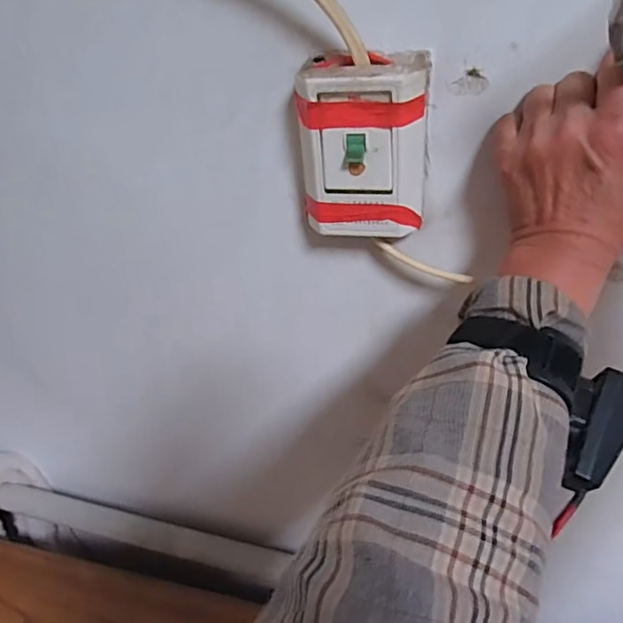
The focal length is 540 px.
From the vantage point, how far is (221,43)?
386 mm

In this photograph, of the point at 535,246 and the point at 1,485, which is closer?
the point at 535,246

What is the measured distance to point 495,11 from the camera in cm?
33.7

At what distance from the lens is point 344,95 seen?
0.342m

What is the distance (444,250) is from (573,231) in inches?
4.32

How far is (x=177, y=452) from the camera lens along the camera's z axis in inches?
23.58

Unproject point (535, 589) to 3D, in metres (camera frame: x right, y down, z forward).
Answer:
(0.097, 0.120, 0.233)

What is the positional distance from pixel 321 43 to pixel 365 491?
0.960 feet

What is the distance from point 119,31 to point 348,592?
0.400m

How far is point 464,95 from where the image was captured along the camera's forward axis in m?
0.363

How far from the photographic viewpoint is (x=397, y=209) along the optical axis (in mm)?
380

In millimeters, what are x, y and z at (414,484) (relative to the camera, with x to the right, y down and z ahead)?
(47, 79, 245)

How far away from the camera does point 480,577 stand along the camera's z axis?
224 millimetres

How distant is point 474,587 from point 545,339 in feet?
0.448

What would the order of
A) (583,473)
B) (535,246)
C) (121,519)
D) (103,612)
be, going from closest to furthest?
(583,473) < (535,246) < (103,612) < (121,519)

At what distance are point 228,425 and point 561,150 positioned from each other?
0.416m

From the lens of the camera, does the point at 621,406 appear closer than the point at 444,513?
No

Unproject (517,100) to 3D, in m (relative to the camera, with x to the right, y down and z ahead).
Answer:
(0.135, -0.139, 0.354)

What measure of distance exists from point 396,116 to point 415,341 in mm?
198

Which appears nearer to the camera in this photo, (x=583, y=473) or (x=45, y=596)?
(x=583, y=473)

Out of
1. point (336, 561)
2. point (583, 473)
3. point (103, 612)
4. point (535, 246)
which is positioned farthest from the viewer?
point (103, 612)

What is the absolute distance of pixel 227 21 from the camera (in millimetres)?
378

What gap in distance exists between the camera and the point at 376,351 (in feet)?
1.598
